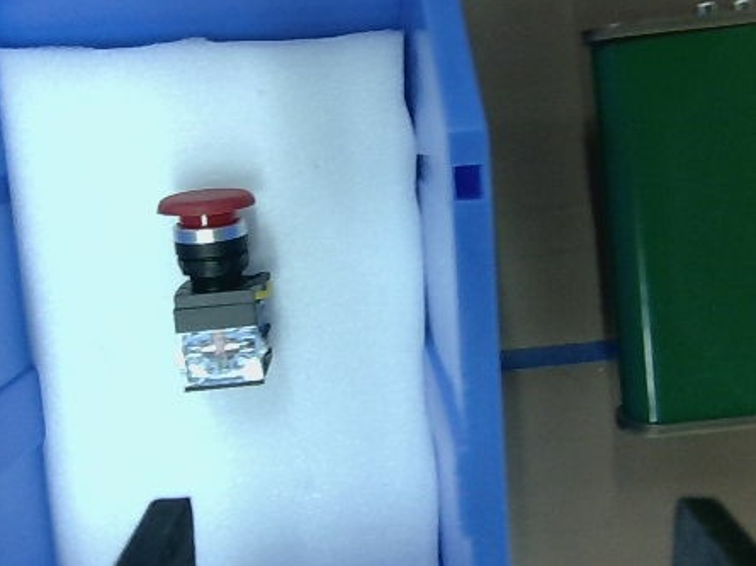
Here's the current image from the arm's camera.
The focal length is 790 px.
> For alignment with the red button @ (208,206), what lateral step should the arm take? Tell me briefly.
Something like 0.079m to the left.
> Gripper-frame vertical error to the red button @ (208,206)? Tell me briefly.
You need 0.051m up.
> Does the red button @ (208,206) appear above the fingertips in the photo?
Yes.
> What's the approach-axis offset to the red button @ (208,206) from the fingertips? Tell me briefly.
0.145m ahead.
